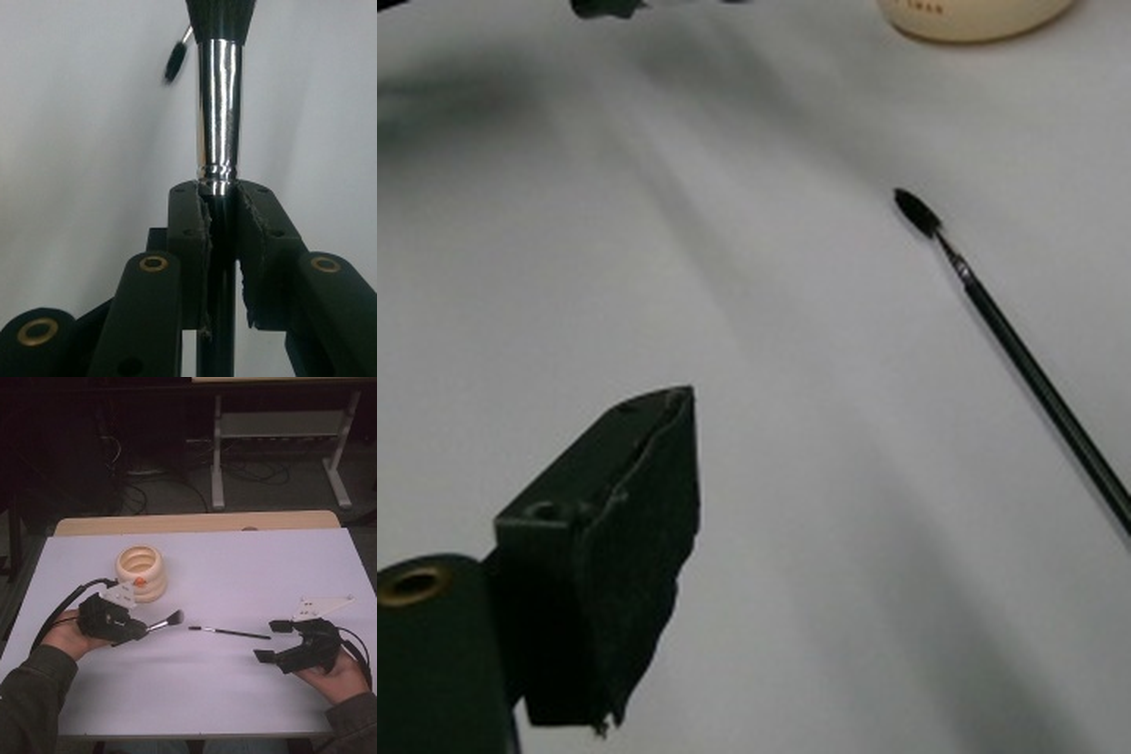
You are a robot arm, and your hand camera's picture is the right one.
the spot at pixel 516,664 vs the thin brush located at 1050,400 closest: the spot at pixel 516,664
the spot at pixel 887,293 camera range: 222 mm
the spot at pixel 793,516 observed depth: 184 mm
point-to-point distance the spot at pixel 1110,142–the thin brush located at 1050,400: 121 mm
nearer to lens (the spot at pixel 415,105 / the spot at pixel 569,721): the spot at pixel 569,721
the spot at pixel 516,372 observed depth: 250 mm
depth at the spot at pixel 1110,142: 235 mm
